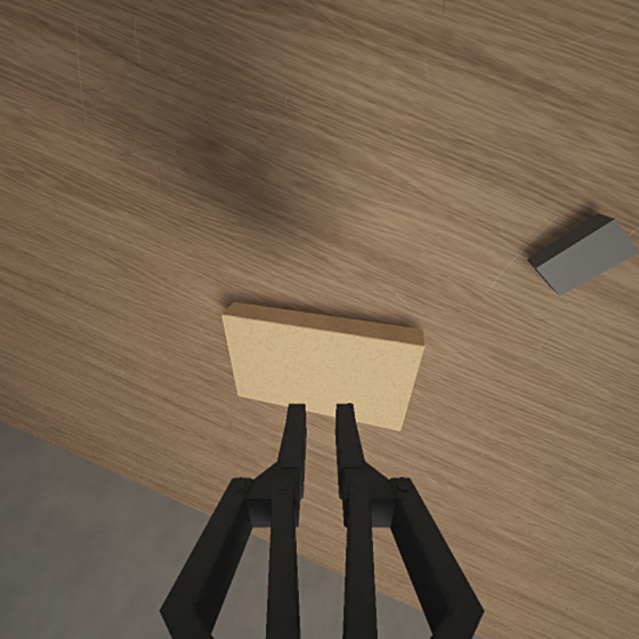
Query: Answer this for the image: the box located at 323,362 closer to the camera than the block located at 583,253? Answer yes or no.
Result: No.
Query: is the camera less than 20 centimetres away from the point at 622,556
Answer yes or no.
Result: No.
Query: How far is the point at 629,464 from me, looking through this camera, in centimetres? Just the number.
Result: 25.3
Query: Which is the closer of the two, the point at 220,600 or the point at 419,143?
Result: point at 220,600
